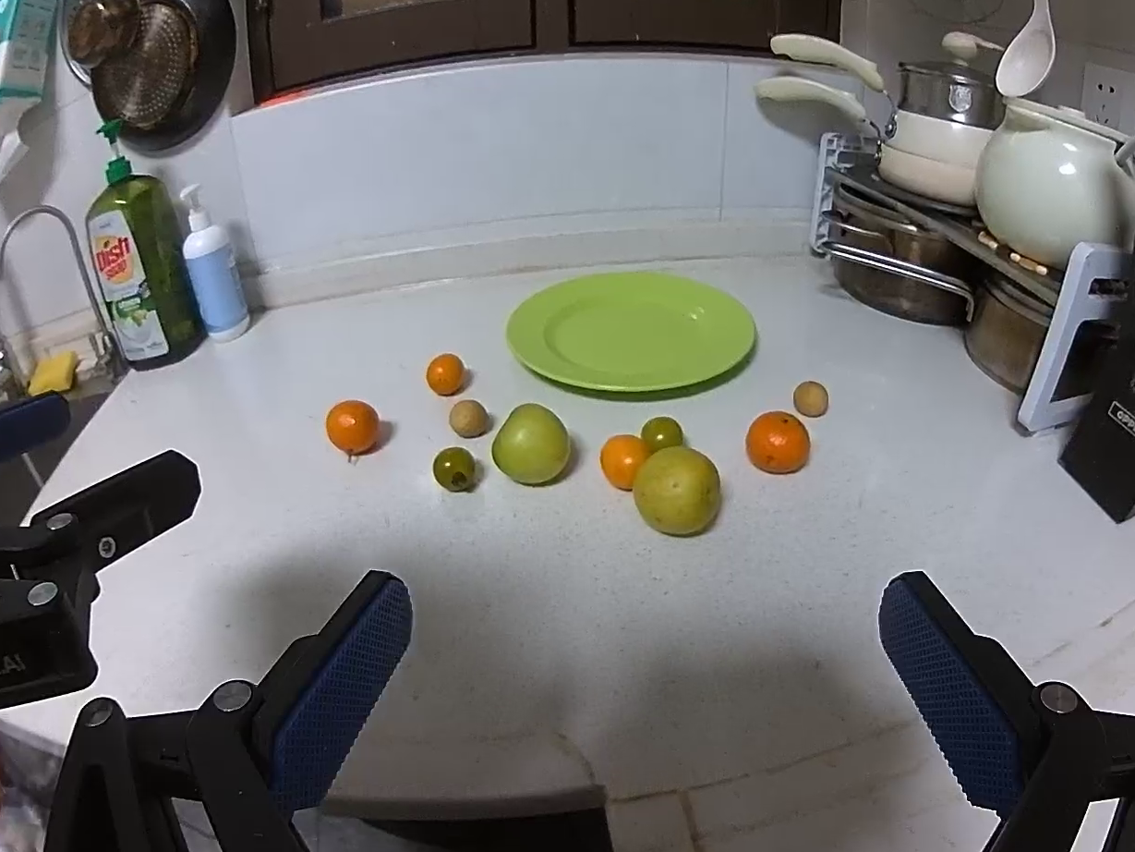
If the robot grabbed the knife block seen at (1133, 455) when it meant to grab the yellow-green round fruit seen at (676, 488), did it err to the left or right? Right
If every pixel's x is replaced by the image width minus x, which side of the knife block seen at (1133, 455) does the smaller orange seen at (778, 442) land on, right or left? Right
